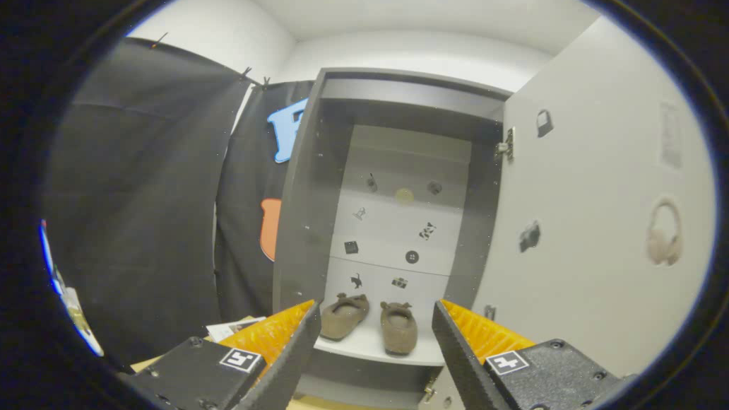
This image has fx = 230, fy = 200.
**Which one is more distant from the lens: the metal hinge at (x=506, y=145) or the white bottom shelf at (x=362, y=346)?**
white bottom shelf

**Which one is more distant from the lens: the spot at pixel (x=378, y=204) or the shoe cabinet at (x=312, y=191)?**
spot at pixel (x=378, y=204)

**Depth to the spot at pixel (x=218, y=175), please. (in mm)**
932

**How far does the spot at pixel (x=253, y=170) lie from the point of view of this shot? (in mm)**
958

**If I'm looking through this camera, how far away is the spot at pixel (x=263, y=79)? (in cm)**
107.8

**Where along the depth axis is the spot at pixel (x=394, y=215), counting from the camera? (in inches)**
24.3

